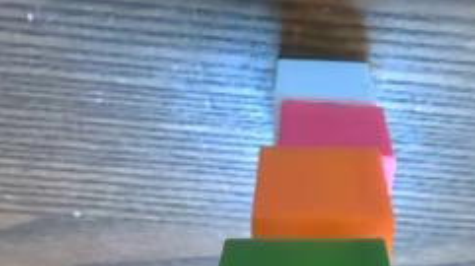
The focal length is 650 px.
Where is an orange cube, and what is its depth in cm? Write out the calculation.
Position in the image: (324, 201)
Endpoints: (257, 187), (388, 199)
Span in pixels = sqrt((388 - 257)**2 + (199 - 187)**2) = 132 px
True span ~ 2.4 cm
Depth = focal length * true span / span in pixels = 650 * 2.4 / 132 = 11.8 cm
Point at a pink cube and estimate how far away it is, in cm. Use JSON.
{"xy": [316, 123], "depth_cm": 14.4}
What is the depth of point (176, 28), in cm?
17.9
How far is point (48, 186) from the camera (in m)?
0.199
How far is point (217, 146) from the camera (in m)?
0.195
